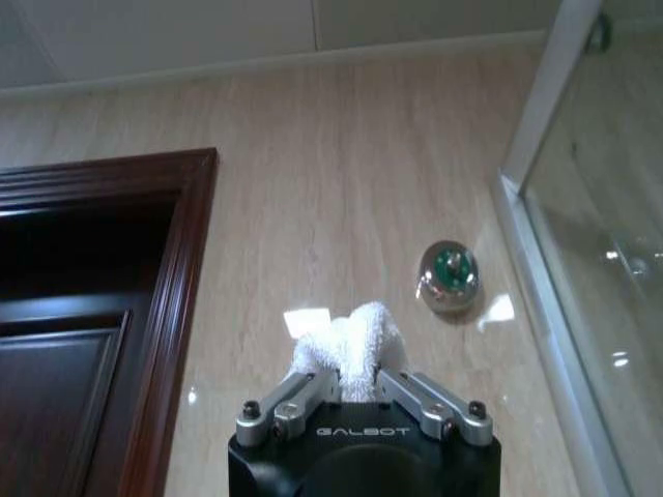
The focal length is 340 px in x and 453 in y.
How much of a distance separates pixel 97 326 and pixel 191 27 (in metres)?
0.41

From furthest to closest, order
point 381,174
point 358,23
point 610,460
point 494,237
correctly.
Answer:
point 358,23, point 381,174, point 494,237, point 610,460

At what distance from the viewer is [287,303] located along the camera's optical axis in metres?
0.45

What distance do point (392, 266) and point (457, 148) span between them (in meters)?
0.20

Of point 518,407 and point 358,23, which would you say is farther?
point 358,23

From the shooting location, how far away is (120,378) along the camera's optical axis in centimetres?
48.3

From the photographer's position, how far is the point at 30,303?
544mm

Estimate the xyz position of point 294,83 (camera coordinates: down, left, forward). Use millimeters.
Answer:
(-242, 78, 640)

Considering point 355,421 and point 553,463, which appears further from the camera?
point 553,463

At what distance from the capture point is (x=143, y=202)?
0.52m

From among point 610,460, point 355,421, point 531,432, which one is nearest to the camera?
point 355,421

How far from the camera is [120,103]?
0.65 m

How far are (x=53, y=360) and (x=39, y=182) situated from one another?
221 millimetres

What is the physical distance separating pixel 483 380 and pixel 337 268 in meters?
0.21

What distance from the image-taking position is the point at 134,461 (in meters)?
0.36

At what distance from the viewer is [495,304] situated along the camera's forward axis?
42.7 centimetres

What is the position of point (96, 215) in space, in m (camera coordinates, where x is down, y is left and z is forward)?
(-0.044, 0.375, 0.526)

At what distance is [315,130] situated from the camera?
587 mm

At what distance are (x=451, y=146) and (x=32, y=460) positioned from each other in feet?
2.24

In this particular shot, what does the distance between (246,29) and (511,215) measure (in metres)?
0.51

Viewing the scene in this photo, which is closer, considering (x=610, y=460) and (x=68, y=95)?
(x=610, y=460)

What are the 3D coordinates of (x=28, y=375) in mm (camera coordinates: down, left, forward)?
(136, 456, 498)

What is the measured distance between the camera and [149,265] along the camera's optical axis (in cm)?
55.2
